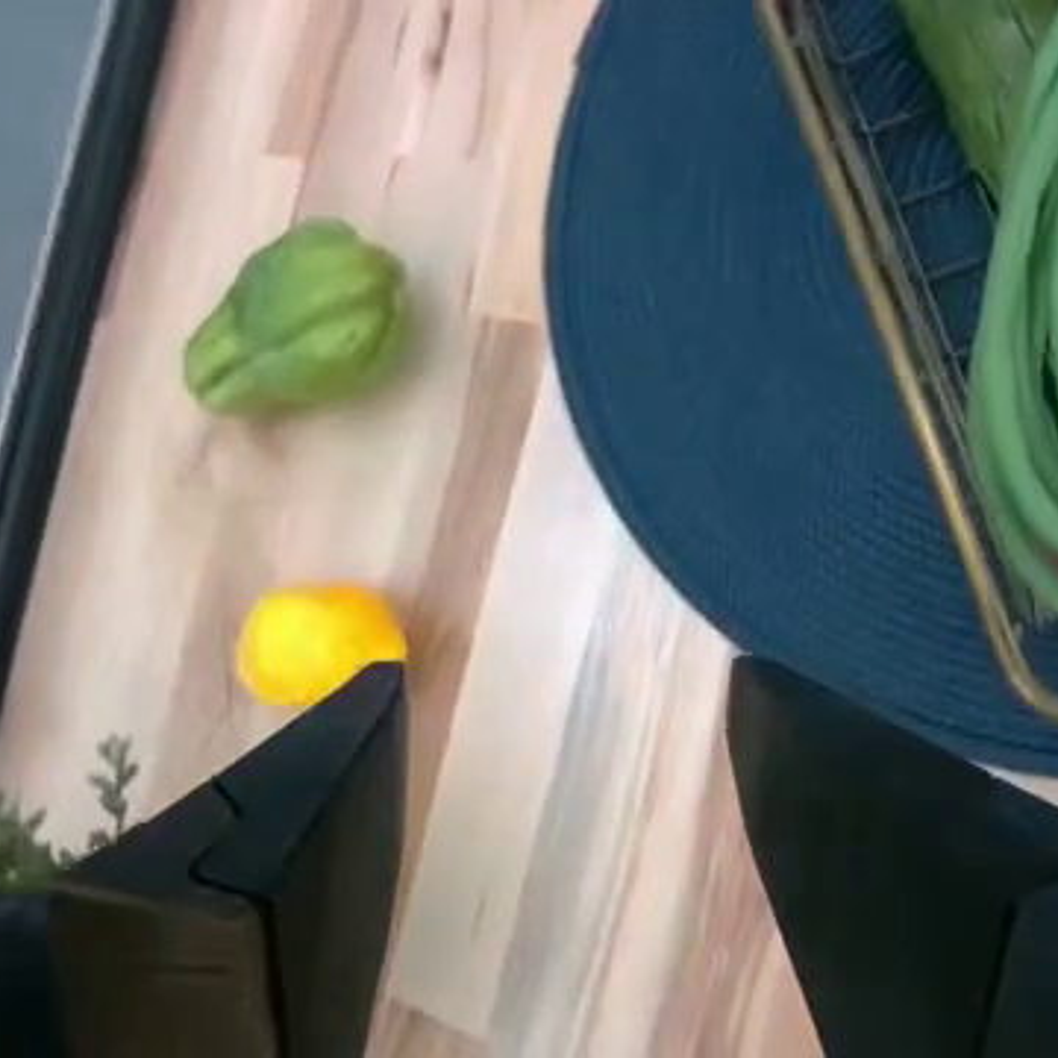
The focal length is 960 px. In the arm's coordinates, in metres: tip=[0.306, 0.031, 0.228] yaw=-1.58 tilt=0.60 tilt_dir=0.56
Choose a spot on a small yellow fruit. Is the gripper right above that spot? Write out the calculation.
Small yellow fruit: pixel (315, 630)
Going straight down, the gripper lands at: (750, 683)
Gap right in the image ≈ -0.150 m
Gap up in the image ≈ 0.020 m
Image right, in the arm's axes = (cos(yaw), sin(yaw)) = (cos(-1.58), sin(-1.58)) = (-0.009, -1.000)
Image up, in the arm's axes = (-sin(yaw), cos(yaw)) = (1.000, -0.009)
Move = gap right × image right + gap up × image up = -0.150 × (-0.009, -1.000) + 0.020 × (1.000, -0.009) = (0.021, 0.150) m
New position = tip + move = (0.306, 0.031) + (0.021, 0.150) = (0.327, 0.181) m
Distance to move = √(0.021² + 0.150²) = 0.151 m
Lined up (within 0.02 m)? 0.151 ≥ 0.02, so no
